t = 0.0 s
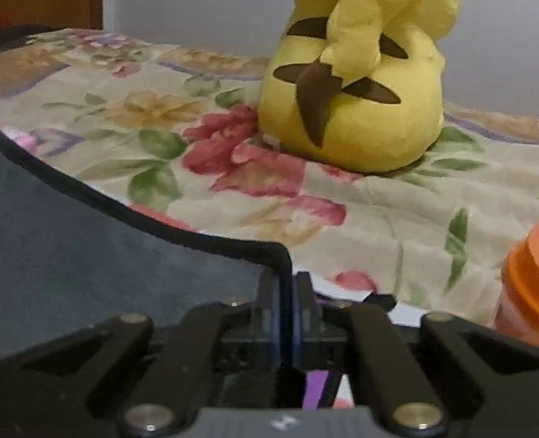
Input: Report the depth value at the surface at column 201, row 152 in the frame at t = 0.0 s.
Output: It's about 54.3 centimeters away.
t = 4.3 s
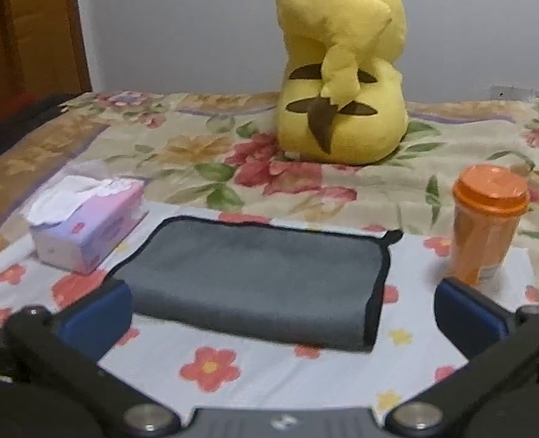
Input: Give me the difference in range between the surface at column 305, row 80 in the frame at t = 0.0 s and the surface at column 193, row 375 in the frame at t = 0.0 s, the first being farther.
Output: Roughly 41.1 centimeters.
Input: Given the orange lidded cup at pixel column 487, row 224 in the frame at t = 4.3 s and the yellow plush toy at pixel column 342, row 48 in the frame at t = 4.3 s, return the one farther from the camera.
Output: I'd go with the yellow plush toy.
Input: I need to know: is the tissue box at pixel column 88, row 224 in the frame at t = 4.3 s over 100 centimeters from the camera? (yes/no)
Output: No.
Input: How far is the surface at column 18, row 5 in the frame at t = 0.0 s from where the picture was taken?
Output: About 133.5 centimeters from the camera.
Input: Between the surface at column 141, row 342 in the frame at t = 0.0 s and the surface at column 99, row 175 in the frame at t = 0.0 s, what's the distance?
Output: About 45.2 centimeters, straight-line.
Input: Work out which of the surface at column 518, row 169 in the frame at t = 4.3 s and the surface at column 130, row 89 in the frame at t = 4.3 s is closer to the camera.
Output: The surface at column 518, row 169 in the frame at t = 4.3 s is closer.
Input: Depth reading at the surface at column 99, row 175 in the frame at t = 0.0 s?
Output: Its depth is about 49.7 centimeters.
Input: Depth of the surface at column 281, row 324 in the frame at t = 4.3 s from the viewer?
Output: I'd say 43.5 centimeters.
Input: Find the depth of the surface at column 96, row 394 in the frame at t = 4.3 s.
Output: About 6.4 centimeters.
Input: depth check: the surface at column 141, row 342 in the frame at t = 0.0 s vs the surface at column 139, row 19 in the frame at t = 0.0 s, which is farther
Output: The surface at column 139, row 19 in the frame at t = 0.0 s sits farther back.
